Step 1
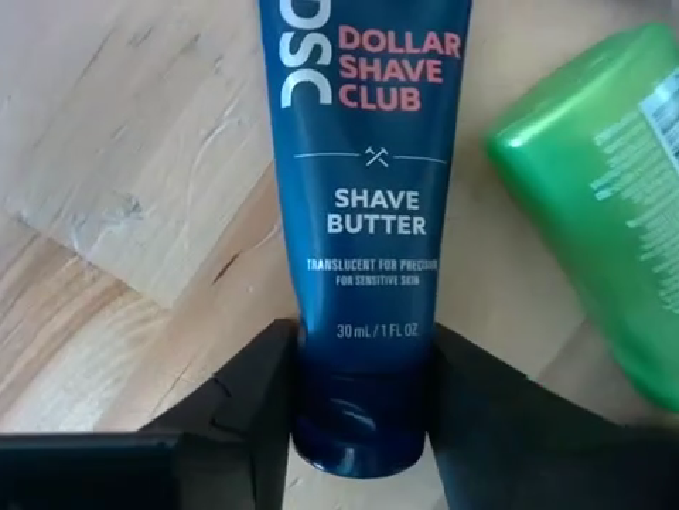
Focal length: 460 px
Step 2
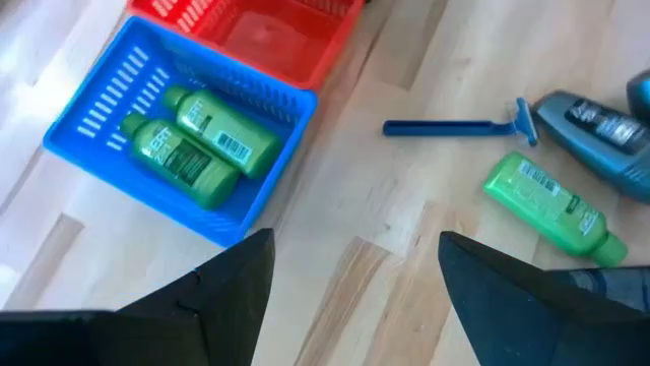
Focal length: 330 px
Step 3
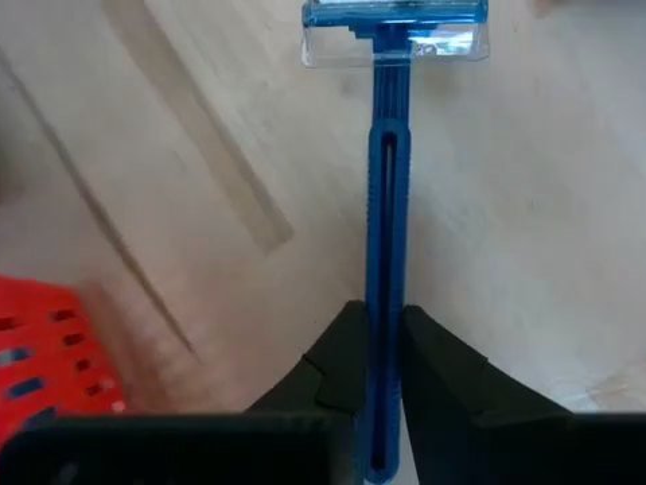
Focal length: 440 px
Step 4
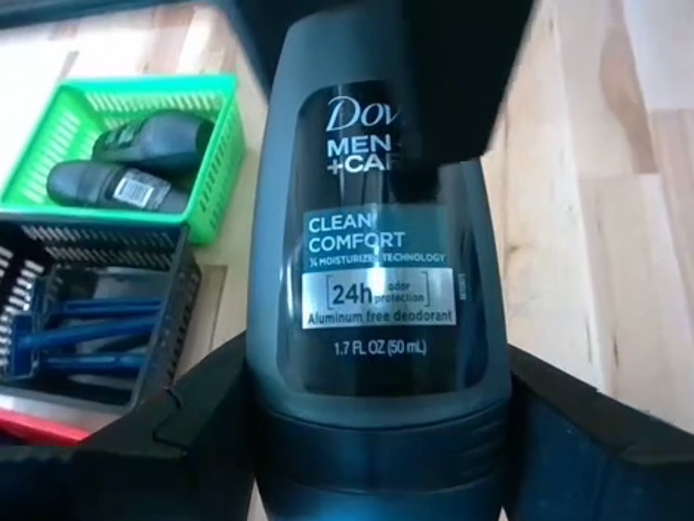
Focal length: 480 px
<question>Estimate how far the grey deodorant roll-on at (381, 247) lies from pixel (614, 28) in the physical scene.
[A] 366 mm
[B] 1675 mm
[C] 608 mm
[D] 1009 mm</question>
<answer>A</answer>
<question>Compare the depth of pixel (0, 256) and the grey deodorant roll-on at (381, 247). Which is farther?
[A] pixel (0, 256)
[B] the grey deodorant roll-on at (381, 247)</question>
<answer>A</answer>
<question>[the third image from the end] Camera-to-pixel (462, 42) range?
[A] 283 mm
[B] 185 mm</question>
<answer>A</answer>
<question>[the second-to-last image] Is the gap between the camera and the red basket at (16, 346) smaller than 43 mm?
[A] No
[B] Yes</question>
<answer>A</answer>
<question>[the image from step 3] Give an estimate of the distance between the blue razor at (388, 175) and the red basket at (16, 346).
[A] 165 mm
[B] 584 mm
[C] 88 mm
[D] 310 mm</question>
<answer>C</answer>
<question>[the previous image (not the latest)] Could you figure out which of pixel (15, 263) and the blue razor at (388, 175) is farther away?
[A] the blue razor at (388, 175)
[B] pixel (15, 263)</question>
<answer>B</answer>
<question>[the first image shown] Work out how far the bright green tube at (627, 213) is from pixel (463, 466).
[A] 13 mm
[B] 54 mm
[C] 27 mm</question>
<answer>B</answer>
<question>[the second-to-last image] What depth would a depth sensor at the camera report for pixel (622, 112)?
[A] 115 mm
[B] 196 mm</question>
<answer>A</answer>
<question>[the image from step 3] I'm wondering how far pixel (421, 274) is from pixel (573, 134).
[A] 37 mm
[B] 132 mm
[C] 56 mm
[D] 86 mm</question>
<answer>C</answer>
